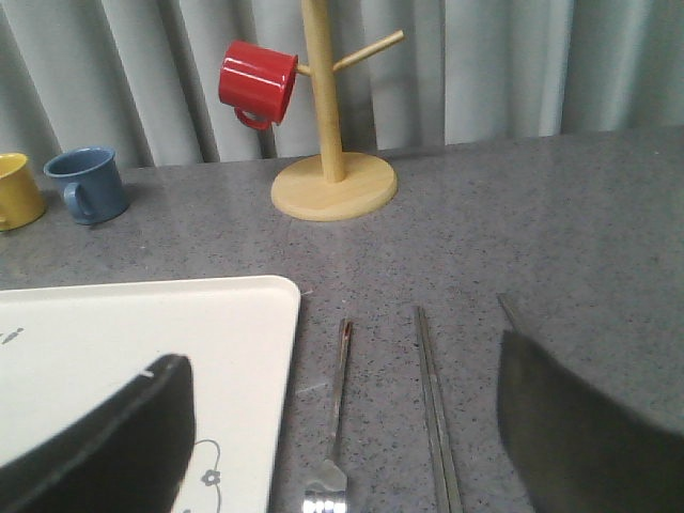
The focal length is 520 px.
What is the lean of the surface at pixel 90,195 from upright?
about 4 deg
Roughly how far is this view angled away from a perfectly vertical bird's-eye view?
about 54 deg
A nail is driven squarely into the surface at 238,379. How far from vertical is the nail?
about 1 deg
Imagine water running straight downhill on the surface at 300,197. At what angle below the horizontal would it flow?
about 1 deg
